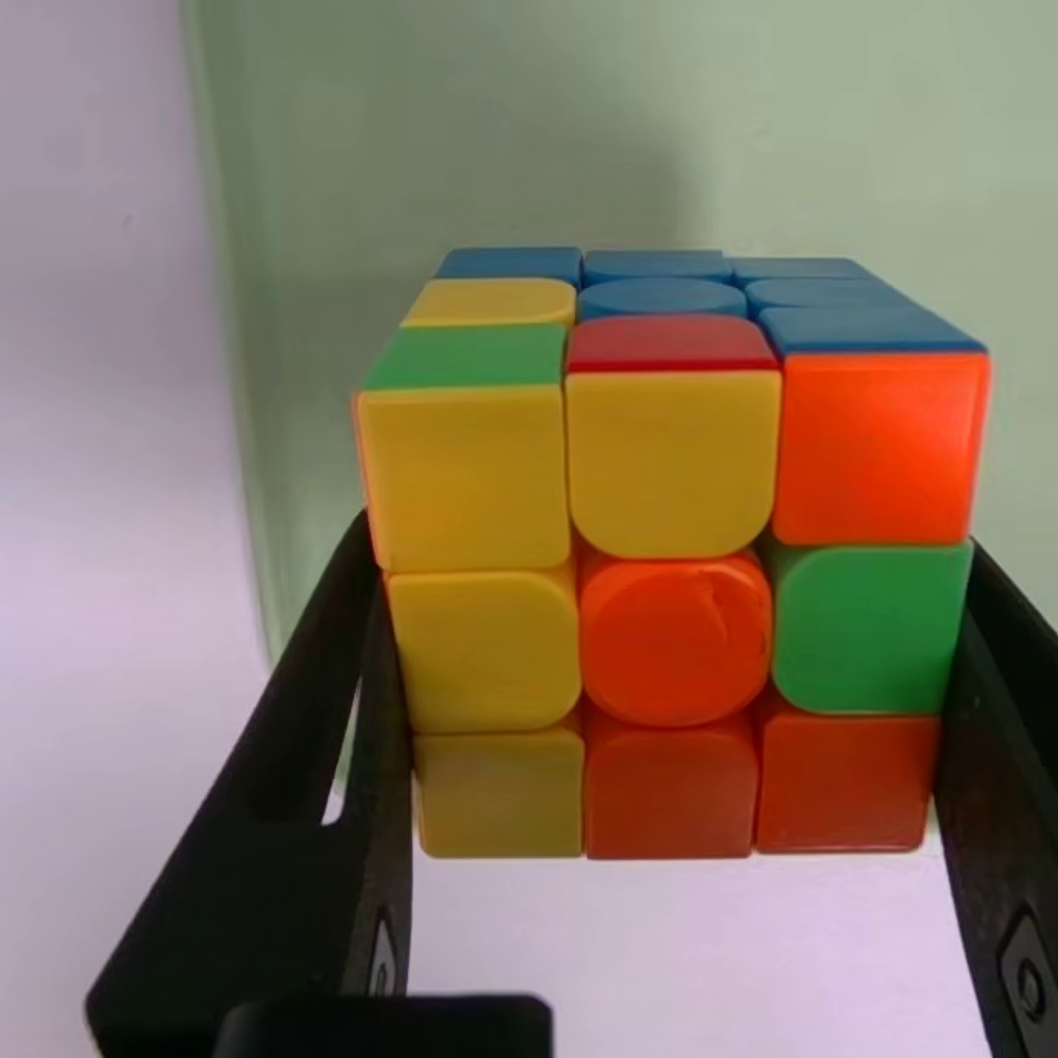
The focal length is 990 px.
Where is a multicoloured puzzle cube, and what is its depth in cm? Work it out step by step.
Location: (673, 425)
Opposite edges: (376, 549), (970, 559)
Span in the image = √((970 − 376)² + (559 − 549)²) = 594 px
True span ≈ 6.3 cm
Depth = focal length × true span ÷ span in the image = 990 × 6.3 ÷ 594 = 10.5 cm
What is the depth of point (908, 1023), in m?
0.236
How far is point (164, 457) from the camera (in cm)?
19.5
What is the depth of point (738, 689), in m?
0.113
